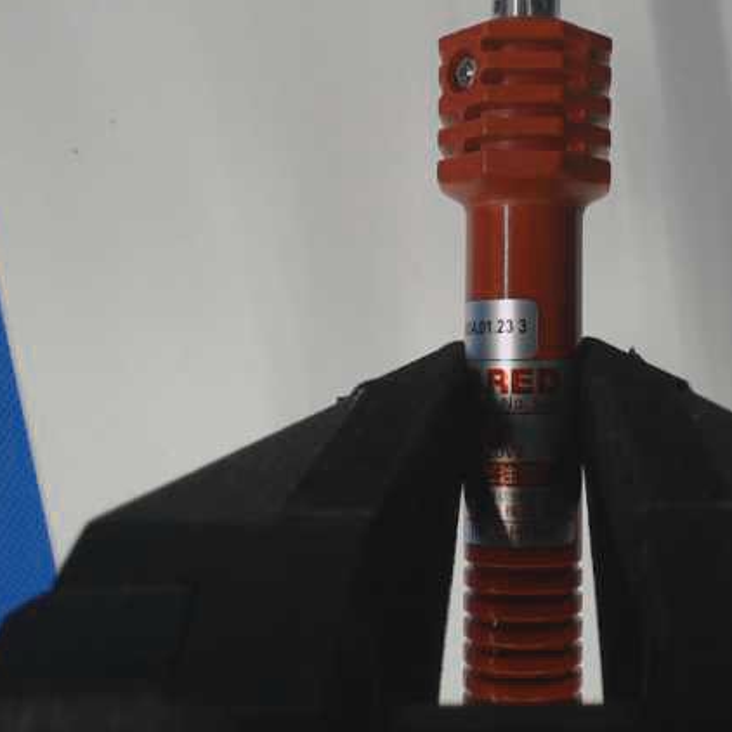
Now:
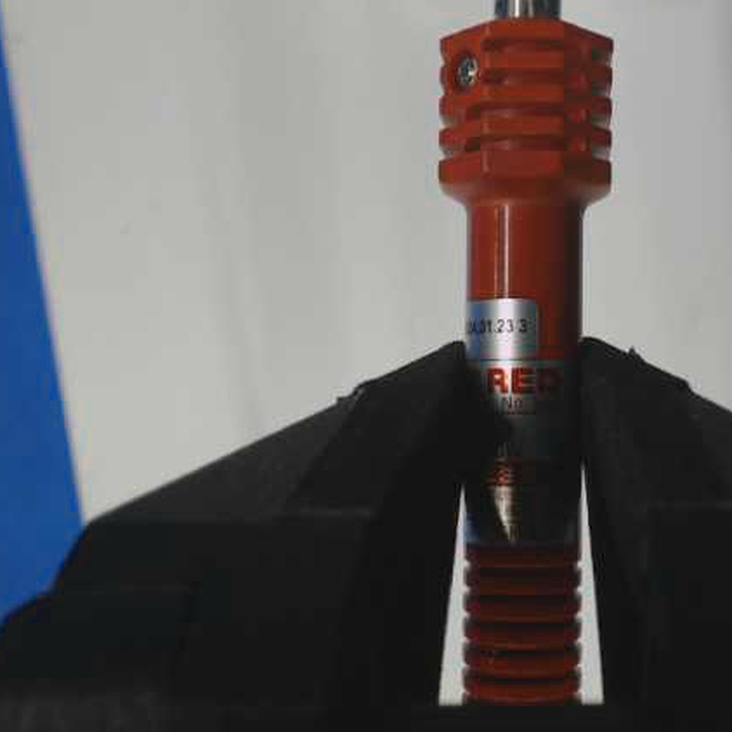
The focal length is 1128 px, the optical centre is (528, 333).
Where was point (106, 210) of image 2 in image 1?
[49, 125]
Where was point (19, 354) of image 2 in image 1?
out of view
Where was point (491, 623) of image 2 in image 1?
moved
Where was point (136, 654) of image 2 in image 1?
on the gripper
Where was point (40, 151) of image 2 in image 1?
out of view
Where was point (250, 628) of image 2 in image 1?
on the gripper
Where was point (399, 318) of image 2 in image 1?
[400, 254]
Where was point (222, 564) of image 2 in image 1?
on the gripper
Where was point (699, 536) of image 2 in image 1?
on the gripper
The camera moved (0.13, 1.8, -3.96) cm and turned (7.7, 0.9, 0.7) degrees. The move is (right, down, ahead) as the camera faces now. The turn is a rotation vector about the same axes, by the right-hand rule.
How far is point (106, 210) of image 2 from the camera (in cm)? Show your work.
In image 1: (49, 125)
Lens distortion: small
Without the rotation = (49, 125) rotated by (-7.7, -0.9, -0.7) degrees = (34, 284)
Shift in y = 284 - 210 = 74 px
Pixels from centre = 284 - 333 = -49 px
Depth = (focal length · move down - pixels from centre · move ahead) / shift = (1128 · 1.8 - (-49) · (-3.96)) / 74 = (2030.4 - 194.04) / 74 = 1836.36 / 74 = 24.8 cm
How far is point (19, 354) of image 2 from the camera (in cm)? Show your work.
In image 1: out of view, so can't triangulate
Depth ≈ 25.7 cm
